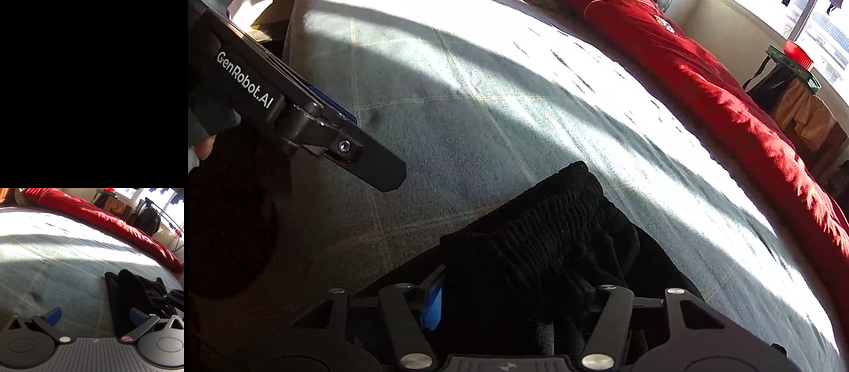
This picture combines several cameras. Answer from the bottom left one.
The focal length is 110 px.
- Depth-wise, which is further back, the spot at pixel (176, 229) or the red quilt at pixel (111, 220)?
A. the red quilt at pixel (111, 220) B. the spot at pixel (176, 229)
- B.
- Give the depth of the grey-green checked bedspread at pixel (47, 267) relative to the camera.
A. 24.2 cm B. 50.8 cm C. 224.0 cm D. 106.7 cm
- A.
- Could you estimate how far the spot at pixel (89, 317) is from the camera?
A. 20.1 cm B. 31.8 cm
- A.
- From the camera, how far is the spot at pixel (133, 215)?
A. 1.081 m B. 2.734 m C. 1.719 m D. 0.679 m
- C.
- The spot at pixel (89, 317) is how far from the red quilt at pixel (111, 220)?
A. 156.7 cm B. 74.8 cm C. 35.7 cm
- B.
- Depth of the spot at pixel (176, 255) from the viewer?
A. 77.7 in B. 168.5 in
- A.
